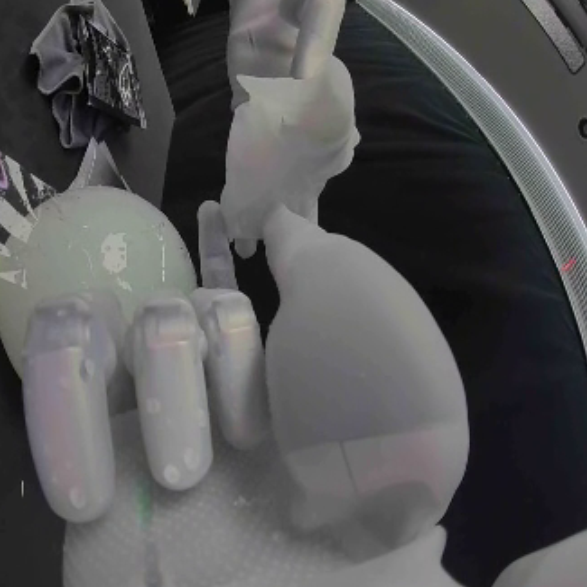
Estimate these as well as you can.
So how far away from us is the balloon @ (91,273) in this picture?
11.1 cm
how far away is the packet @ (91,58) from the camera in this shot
17.8 cm
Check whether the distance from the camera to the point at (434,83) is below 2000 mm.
Yep
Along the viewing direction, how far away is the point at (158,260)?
15.1 cm
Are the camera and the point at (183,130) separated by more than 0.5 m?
Yep
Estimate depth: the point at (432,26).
116.4 cm
